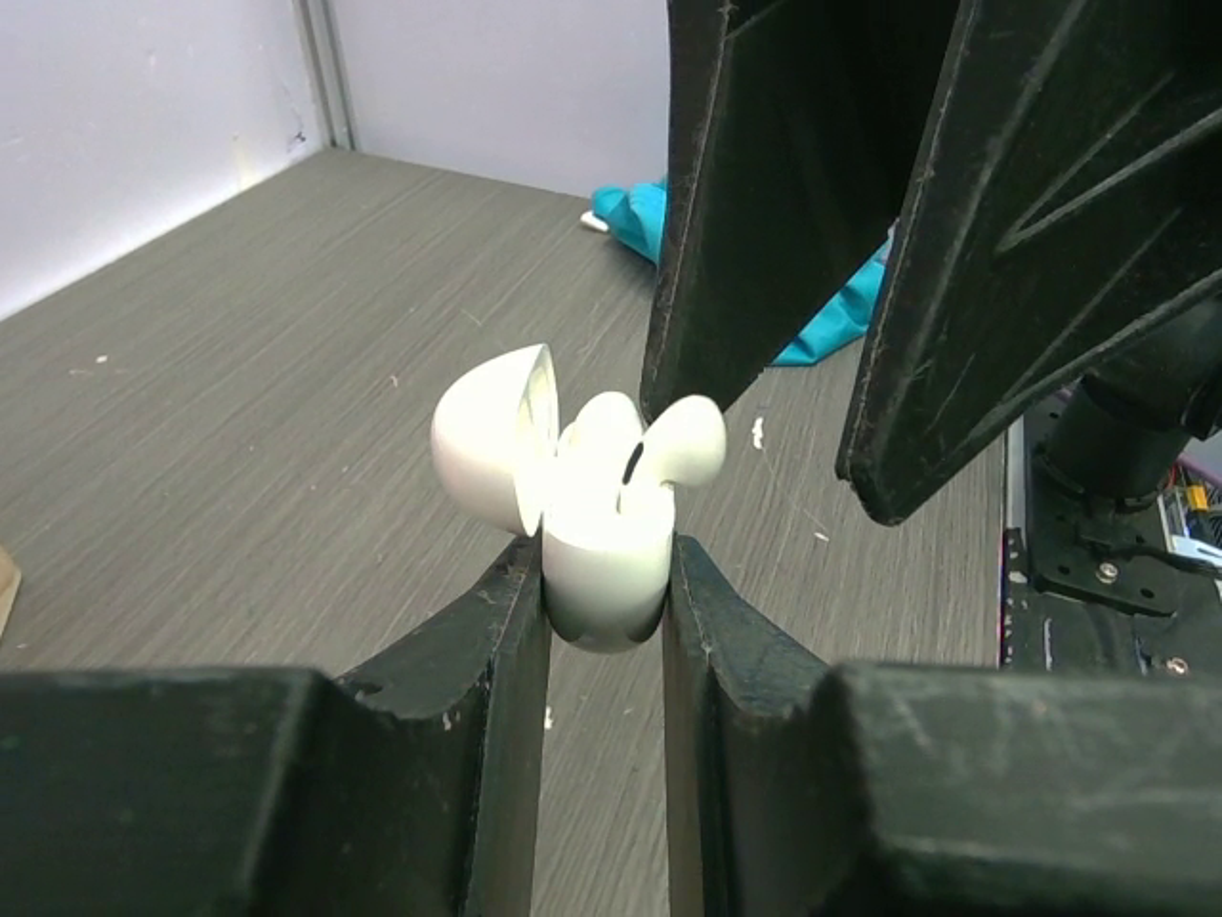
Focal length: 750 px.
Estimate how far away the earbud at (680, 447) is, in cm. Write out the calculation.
Physical size ≈ 1.8 cm
Opposite edges: (624, 474), (724, 427)
Size in pixels = √((724 - 624)² + (474 - 427)²) = 110 px
Distance = focal length × physical size / size in pixels = 750 × 1.8 / 110 = 12.3 cm
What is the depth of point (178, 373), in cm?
50.9
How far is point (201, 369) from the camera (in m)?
0.51
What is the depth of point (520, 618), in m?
0.10
